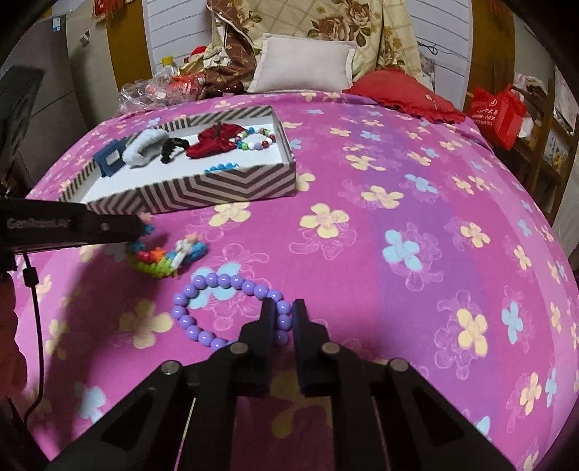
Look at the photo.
<question>Quick one: point [322, 430] or point [318, 173], which is farther out from the camera?</question>
<answer>point [318, 173]</answer>
<question>Quick one: point [454, 191] or point [108, 217], which is farther out from the camera?</question>
<answer>point [454, 191]</answer>
<question>Quick one: point [439, 397] or point [120, 141], which is farther out from the camera?</question>
<answer>point [120, 141]</answer>
